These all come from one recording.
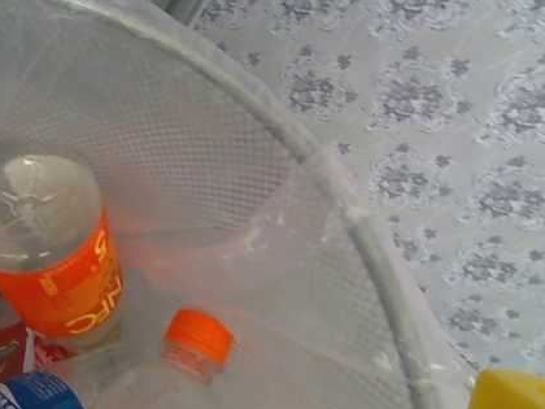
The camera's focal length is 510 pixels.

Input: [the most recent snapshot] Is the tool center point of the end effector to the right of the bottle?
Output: Yes
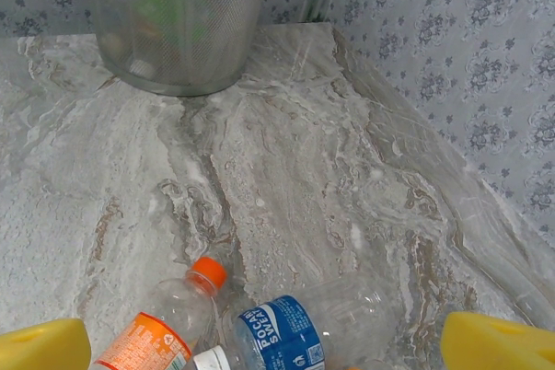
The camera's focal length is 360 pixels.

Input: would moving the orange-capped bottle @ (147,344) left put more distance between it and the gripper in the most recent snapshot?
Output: Yes
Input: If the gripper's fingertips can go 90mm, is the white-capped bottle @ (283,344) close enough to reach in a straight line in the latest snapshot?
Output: No
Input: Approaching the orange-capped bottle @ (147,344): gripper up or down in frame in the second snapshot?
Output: Down
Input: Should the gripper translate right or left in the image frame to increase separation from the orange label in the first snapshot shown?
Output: Right
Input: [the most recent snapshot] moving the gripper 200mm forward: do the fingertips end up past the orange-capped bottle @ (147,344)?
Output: Yes
